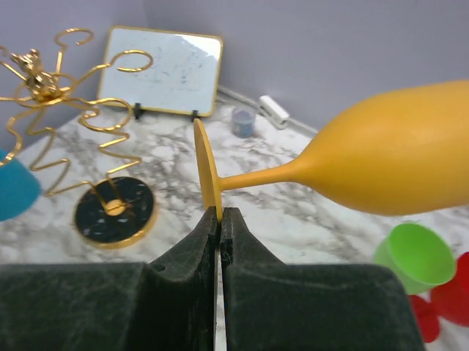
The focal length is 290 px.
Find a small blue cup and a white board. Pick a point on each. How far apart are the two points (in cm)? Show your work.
Small blue cup: at (20, 188), depth ≈ 38.9 cm
White board: at (179, 83), depth ≈ 72.2 cm
Offset in the image plane ≈ 29.4 cm
Depth offset = 72.2 - 38.9 = 33.3 cm
Total distance = sqrt(offset in the image plane^2 + depth offset^2) = sqrt(29.4^2 + 33.3^2) = 44.4 cm
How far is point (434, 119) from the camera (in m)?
0.146
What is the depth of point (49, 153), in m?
0.653
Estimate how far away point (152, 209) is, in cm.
55.0
